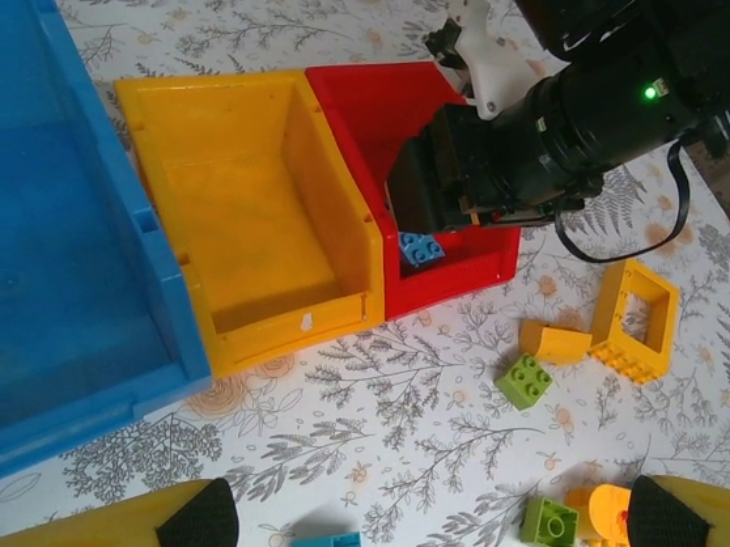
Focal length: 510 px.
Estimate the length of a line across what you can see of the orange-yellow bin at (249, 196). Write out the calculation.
Physical size ≈ 18.1 cm
Opposite edges: (213, 76), (311, 344)
Size in pixels = √((311 - 213)² + (344 - 76)²) = 285 px
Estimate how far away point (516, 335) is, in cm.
43.0
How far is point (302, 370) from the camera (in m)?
0.353
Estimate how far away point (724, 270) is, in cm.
57.0
